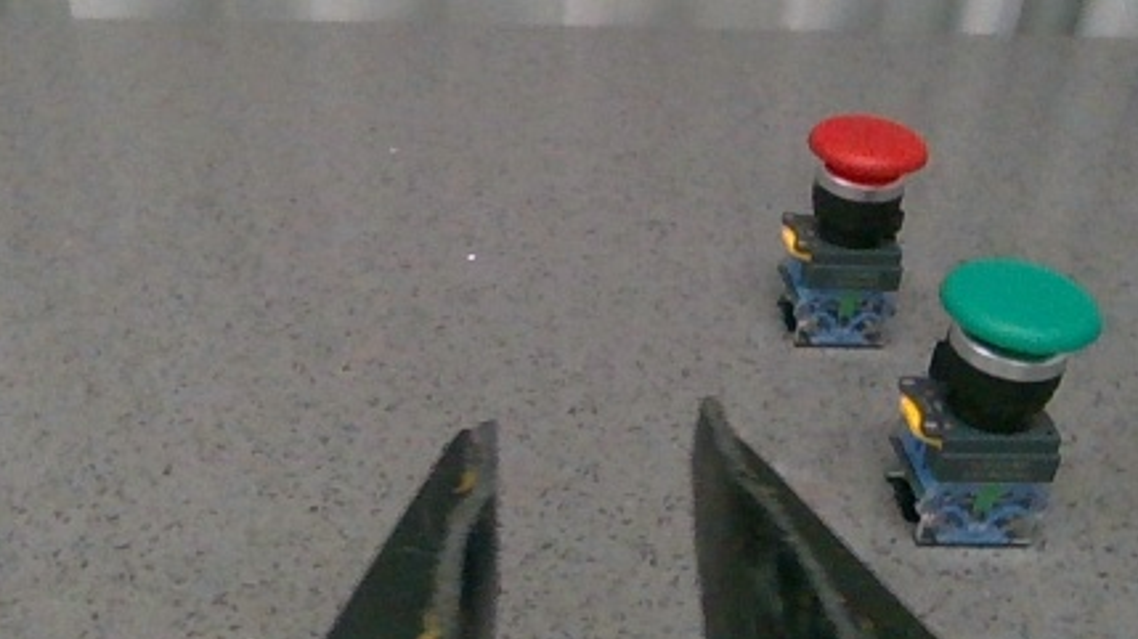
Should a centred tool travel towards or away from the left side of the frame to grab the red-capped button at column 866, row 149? away from
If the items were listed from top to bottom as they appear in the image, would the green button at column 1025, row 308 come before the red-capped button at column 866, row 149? no
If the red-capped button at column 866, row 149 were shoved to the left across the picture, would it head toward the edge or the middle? the middle
